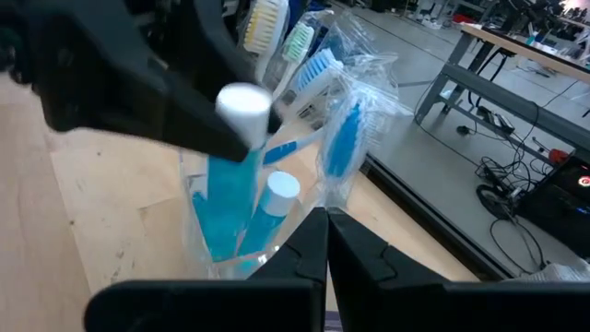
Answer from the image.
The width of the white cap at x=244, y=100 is 3 centimetres.
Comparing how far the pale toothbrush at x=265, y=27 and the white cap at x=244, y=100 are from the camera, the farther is the pale toothbrush.
